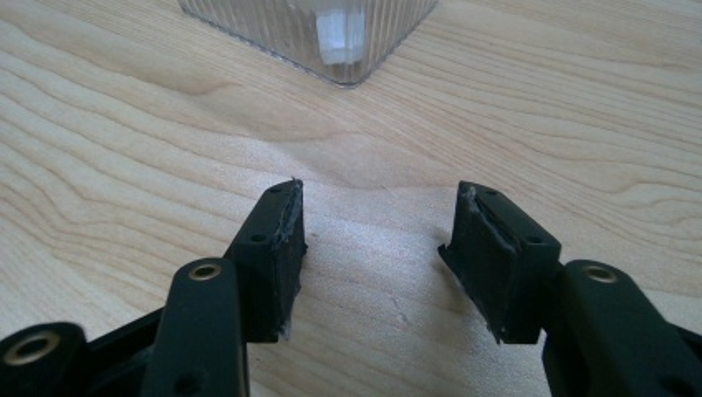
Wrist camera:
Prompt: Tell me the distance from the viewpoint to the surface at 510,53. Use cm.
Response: 15.4 cm.

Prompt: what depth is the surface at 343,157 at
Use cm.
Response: 12.6 cm.

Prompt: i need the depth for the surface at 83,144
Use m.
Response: 0.129 m.

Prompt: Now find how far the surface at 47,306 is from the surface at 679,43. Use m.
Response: 0.258 m.

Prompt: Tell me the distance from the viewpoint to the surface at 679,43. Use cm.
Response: 15.9 cm.

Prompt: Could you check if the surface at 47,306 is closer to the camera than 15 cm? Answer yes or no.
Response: Yes.

